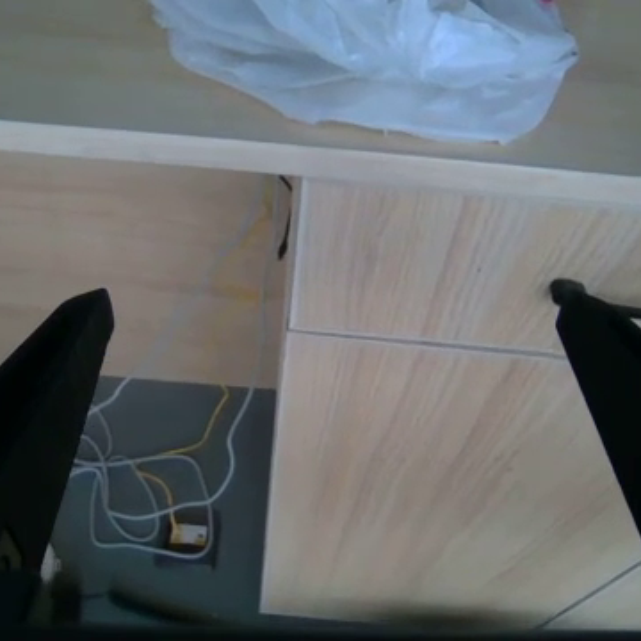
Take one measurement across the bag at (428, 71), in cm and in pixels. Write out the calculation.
True span ≈ 20.0 cm
Endpoints: (196, 71), (565, 71)
Span in pixels = 565 - 196 = 369 px
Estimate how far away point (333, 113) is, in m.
0.291
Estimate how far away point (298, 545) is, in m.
0.697
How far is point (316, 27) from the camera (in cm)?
25.2
